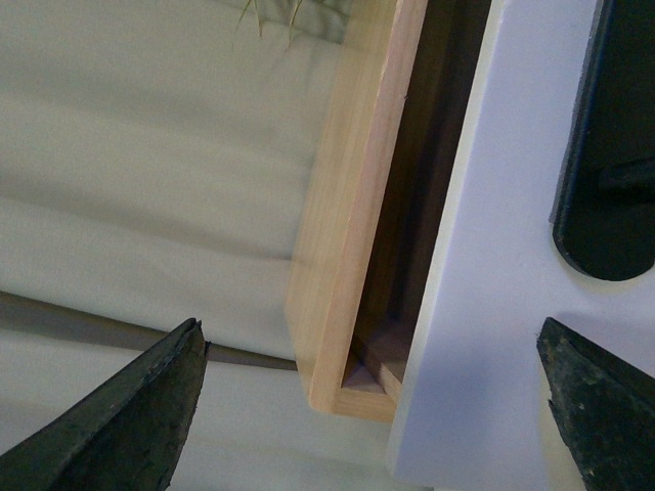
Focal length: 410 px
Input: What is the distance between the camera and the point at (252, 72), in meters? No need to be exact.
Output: Roughly 0.38 metres from the viewpoint.
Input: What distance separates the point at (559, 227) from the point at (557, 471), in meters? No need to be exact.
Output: ~0.06 metres
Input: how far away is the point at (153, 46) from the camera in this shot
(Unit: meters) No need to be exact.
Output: Close to 0.37 metres.
